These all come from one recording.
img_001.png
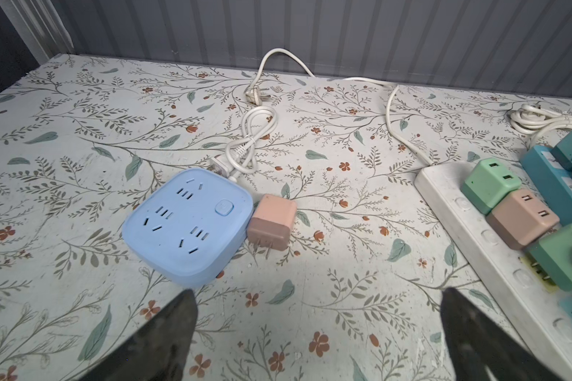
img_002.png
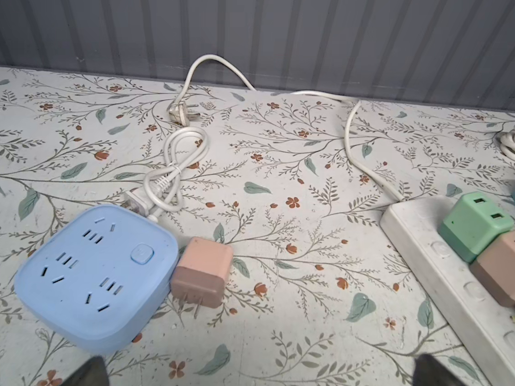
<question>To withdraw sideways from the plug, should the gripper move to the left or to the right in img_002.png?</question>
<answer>Left.</answer>
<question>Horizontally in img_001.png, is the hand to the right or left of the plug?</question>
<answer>Left.</answer>
